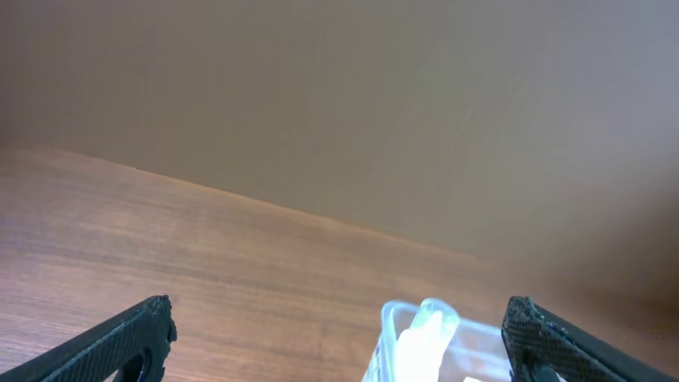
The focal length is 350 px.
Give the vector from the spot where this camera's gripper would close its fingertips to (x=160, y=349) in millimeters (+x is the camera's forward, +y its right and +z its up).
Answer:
(-6, -46, -8)

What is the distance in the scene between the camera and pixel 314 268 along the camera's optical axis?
0.506 metres

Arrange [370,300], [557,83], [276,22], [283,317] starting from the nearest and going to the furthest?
[283,317], [370,300], [276,22], [557,83]

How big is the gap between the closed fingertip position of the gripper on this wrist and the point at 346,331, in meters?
0.344

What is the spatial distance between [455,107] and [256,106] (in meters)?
0.336

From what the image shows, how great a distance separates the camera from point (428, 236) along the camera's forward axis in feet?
2.287

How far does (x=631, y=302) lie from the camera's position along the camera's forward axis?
2.608 feet

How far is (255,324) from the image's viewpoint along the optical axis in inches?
14.76

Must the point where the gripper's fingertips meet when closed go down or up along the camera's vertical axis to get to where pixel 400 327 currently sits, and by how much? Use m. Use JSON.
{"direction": "down", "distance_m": 0.090}

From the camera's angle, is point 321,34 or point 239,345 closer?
point 239,345

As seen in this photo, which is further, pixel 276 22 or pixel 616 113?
pixel 616 113

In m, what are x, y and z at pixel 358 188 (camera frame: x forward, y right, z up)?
(0.640, 0.031, 0.006)

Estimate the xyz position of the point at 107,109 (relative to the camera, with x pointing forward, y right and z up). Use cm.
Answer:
(54.8, -37.5, 13.2)

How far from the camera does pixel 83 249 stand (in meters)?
0.389

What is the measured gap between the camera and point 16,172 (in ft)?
1.553

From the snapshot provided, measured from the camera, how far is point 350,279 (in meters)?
0.511

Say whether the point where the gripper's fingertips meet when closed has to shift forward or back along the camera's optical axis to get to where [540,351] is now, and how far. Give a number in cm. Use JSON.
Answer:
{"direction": "back", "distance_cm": 1.7}

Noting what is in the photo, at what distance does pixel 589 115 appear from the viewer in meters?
0.610

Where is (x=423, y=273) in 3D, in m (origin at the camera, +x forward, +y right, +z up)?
(0.598, 0.143, -0.141)

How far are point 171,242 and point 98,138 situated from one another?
10.39 inches

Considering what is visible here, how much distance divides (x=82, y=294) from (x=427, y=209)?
0.542 m

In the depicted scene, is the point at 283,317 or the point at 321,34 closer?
the point at 283,317

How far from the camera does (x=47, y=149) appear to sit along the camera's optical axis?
21.84 inches

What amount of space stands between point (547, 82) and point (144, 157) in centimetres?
69.9

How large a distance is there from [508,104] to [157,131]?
59.7 cm

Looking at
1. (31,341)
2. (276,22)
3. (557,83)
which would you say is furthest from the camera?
(557,83)

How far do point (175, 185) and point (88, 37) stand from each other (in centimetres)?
24.9
